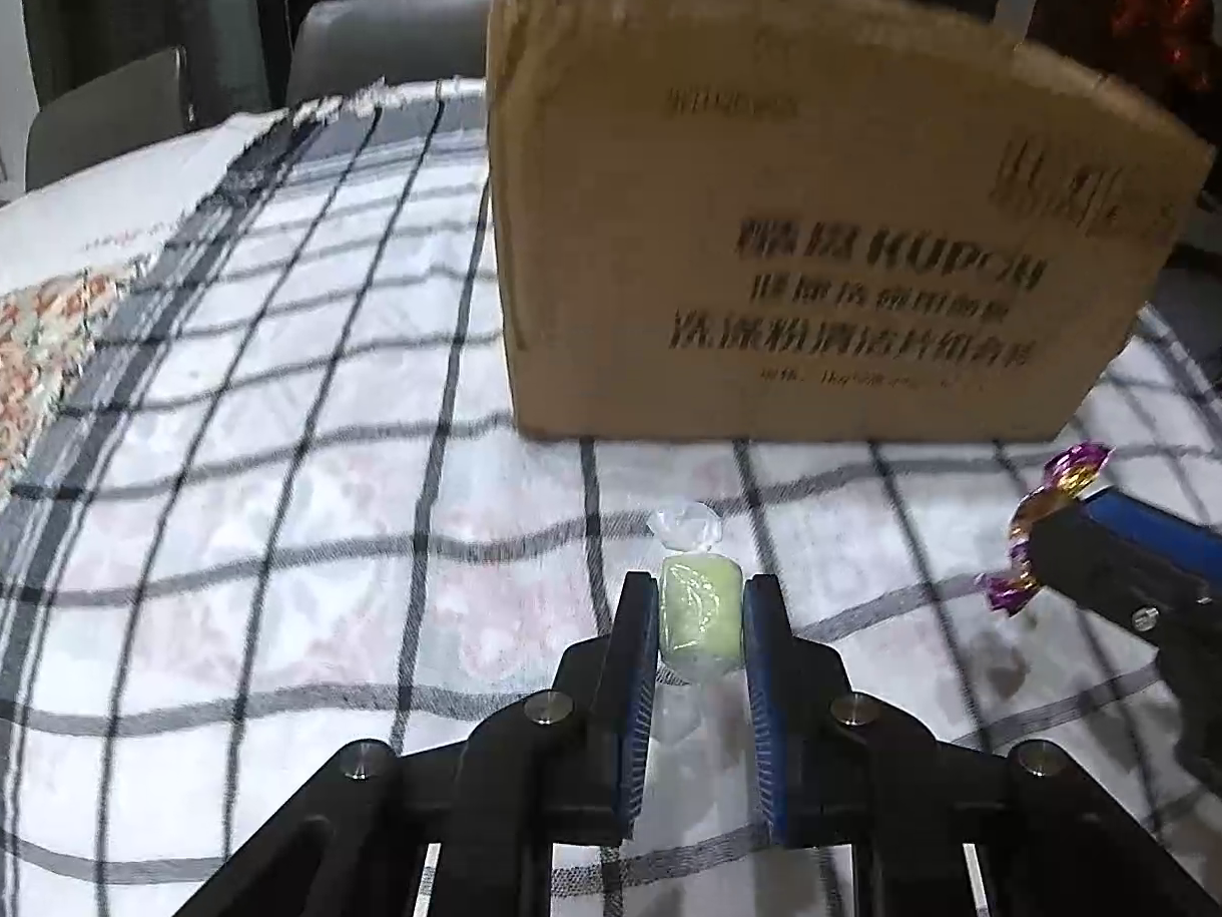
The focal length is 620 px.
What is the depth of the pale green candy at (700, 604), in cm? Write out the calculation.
True size: about 2.8 cm
Edges: (700, 678), (701, 552)
Apparent size = sqrt((701 - 700)^2 + (678 - 552)^2) = 126 px
Depth = focal length * true size / apparent size = 620 * 2.8 / 126 = 13.8 cm
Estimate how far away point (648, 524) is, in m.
0.204
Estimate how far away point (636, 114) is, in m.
0.132
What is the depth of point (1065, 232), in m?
0.163
